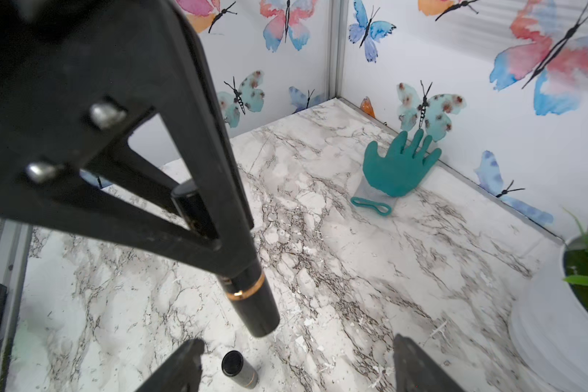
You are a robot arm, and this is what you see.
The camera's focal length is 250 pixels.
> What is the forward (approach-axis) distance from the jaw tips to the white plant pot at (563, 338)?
~8.0 centimeters
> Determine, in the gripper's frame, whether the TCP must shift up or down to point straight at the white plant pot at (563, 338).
down
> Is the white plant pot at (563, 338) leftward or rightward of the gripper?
right
